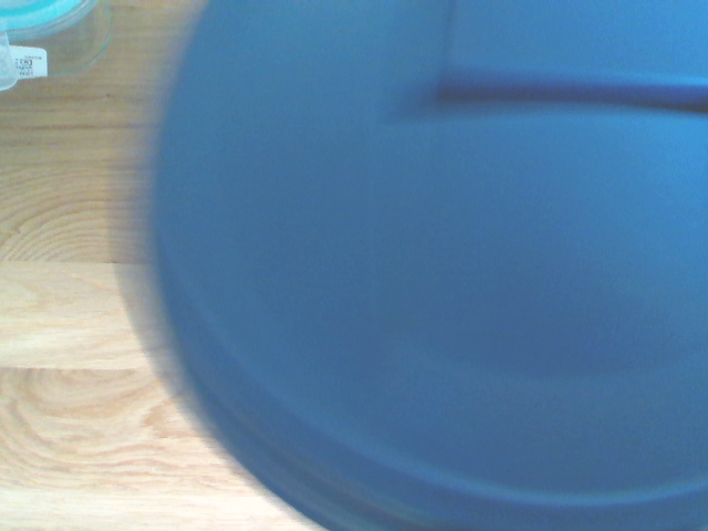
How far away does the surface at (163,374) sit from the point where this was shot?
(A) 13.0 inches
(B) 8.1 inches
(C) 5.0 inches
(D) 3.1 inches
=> A
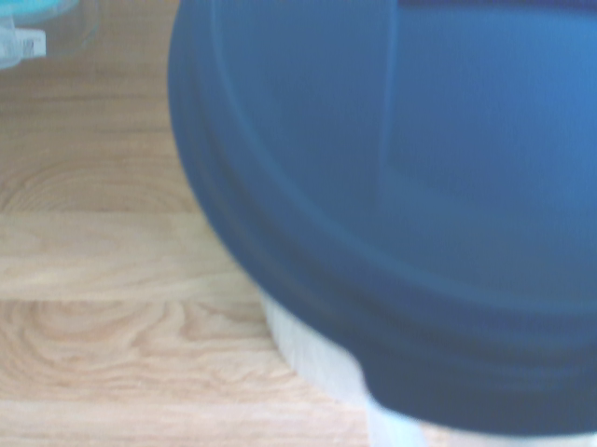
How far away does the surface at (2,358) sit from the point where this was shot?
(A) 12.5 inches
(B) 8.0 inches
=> A
